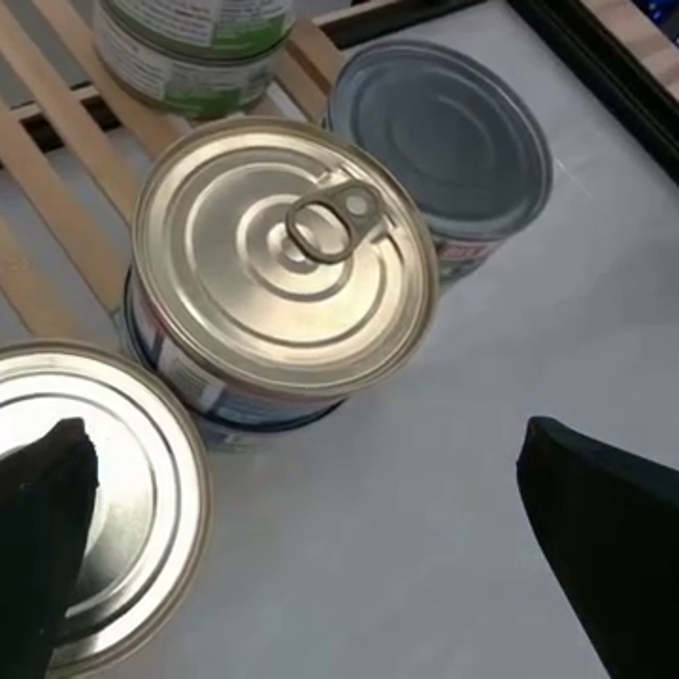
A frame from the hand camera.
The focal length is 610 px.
1. you're the gripper. is the silver-topped tin at column 8, row 393 less than 5 inches from your fingertips?
Yes
2. you're the gripper. is the grey-topped can at column 423, row 106 less than 9 inches from your fingertips?
Yes
